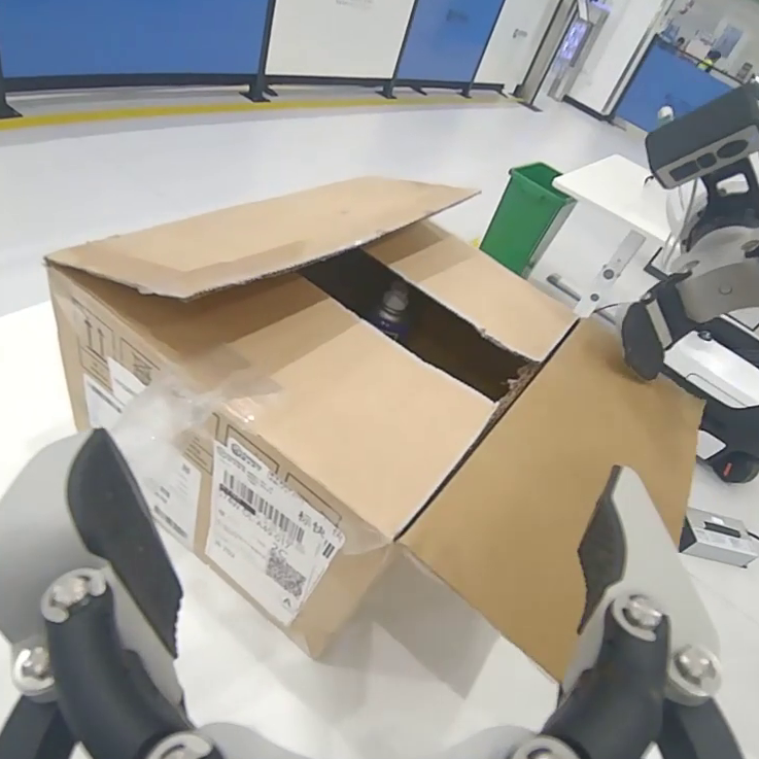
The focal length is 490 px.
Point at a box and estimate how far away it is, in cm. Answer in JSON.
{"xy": [315, 446], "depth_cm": 22.6}
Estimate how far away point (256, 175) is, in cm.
225.1
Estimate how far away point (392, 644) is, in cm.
35.3
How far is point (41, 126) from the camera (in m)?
1.944
